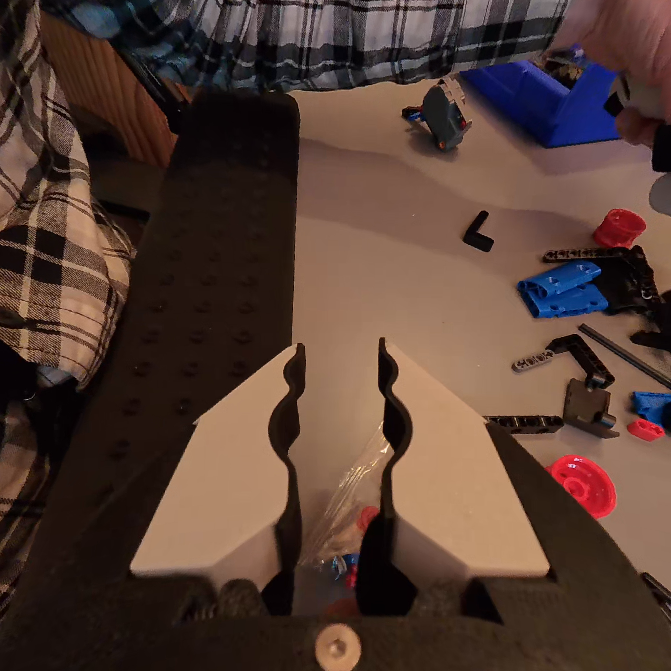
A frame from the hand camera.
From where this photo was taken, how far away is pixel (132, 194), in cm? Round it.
Approx. 47 cm

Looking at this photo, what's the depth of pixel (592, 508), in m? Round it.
Approx. 0.17 m

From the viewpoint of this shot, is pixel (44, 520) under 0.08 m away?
No

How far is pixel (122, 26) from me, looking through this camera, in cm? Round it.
Approx. 29 cm

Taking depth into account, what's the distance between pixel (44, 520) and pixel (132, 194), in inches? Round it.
Approx. 16 in

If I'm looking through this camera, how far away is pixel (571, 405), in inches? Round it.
Approx. 9 in

